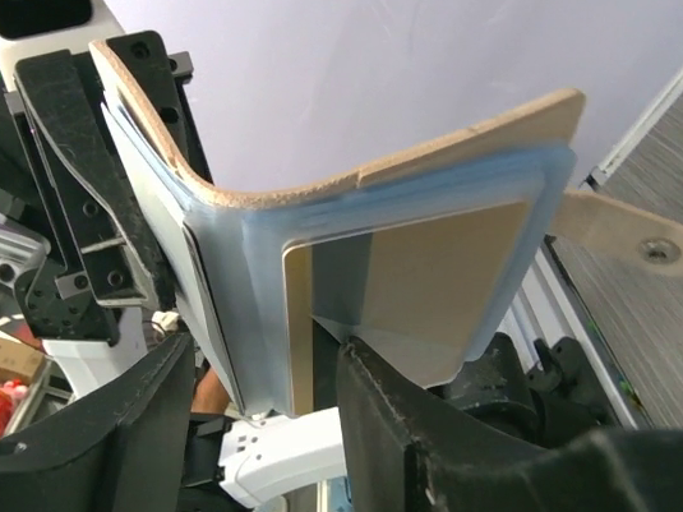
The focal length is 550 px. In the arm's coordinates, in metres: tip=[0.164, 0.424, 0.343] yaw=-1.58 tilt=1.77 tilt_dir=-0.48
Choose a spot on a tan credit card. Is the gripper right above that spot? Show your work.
Tan credit card: pixel (409, 278)
Going straight down, the gripper lands at: (261, 345)
Offset right in the picture ≈ 0.034 m
Offset up in the picture ≈ -0.004 m
Picture right, in the arm's axes = (cos(yaw), sin(yaw)) = (cos(-1.58), sin(-1.58)) = (-0.009, -1.000)
Picture up, in the arm's axes = (-sin(yaw), cos(yaw)) = (1.000, -0.009)
Move = offset right · picture right + offset up · picture up = 0.034 · (-0.009, -1.000) + (-0.004) · (1.000, -0.009) = (-0.004, -0.034) m
Target = tip + move = (0.164, 0.424) + (-0.004, -0.034) = (0.160, 0.390) m
Length of the move = √((-0.004)² + (-0.034)²) = 0.034 m
Lined up (within 0.02 m)? 0.034 ≥ 0.02, so no
